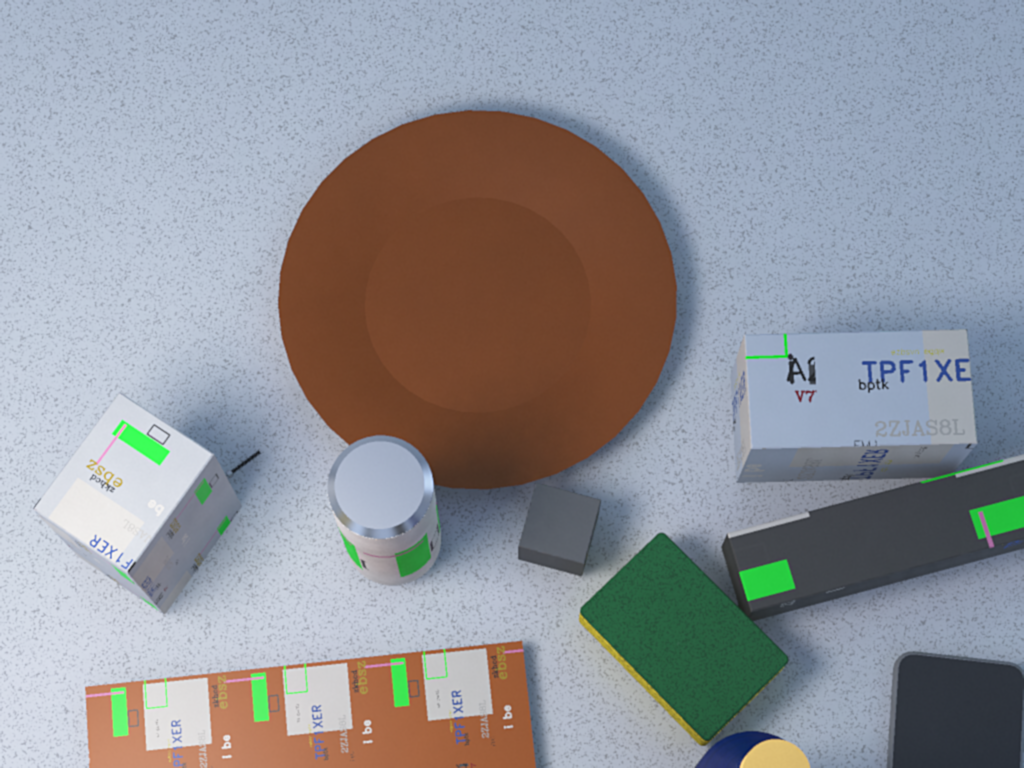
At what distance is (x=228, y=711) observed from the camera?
1.178 m

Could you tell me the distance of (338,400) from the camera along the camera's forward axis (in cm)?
122.3

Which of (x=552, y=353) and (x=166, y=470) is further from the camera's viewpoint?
(x=552, y=353)

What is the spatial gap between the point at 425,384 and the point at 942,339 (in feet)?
0.948

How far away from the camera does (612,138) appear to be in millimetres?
1283

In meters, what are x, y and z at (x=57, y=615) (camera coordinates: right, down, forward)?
(-0.251, 0.128, 1.205)

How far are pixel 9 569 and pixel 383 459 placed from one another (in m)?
0.255

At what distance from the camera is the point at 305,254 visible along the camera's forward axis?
4.087 feet

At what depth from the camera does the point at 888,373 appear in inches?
45.72

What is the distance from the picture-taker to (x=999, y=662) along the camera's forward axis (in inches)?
46.85

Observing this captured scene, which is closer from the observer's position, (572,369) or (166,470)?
(166,470)

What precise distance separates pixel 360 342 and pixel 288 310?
0.146 feet

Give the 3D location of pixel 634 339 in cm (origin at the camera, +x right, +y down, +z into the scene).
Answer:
(6.9, -2.5, 123.5)

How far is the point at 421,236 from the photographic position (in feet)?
4.140

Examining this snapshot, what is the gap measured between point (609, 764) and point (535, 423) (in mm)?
193

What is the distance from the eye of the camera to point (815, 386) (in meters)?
1.159

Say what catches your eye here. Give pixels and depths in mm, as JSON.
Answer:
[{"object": "sponge", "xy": [682, 638], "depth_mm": 1171}]

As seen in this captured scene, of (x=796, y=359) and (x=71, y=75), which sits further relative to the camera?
(x=71, y=75)
